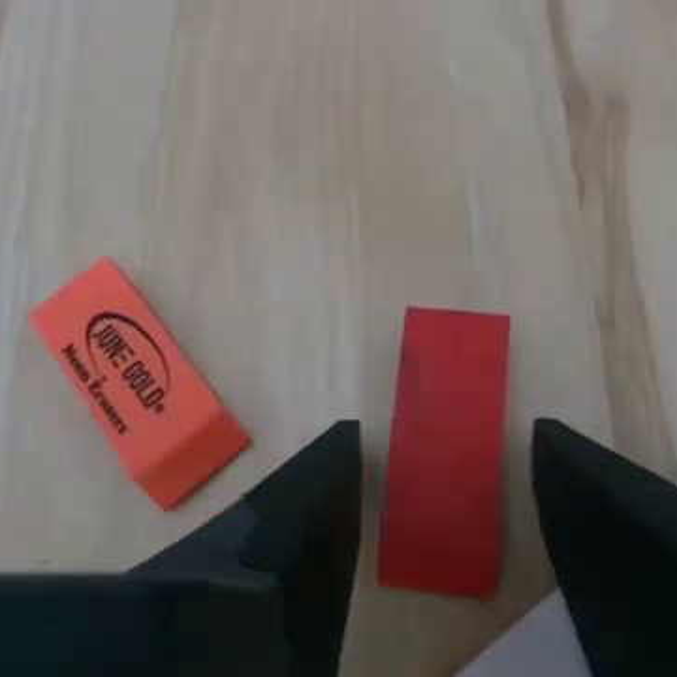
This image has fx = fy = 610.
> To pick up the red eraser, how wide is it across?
Around 21 mm
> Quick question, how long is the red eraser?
Around 50 mm
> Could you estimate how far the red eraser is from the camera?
Around 109 mm
